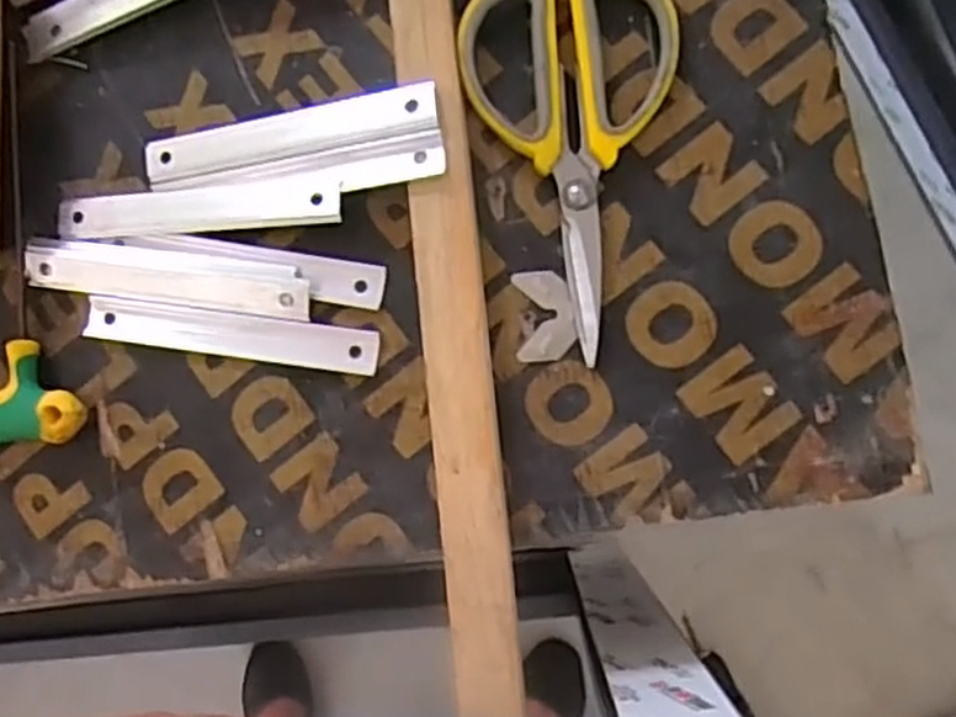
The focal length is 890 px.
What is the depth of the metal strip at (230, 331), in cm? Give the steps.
Endpoints: (87, 316), (380, 356)
True size ≈ 13.2 cm
Size in the image = √((380 - 87)² + (356 - 316)²) = 296 px
Depth = focal length × true size / size in the image = 890 × 13.2 / 296 = 39.7 cm
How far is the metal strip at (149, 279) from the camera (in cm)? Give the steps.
Endpoints: (24, 259), (309, 295)
True size ≈ 13.0 cm
Size in the image = √((309 - 24)² + (295 - 259)²) = 287 px
Depth = focal length × true size / size in the image = 890 × 13.0 / 287 = 40.3 cm
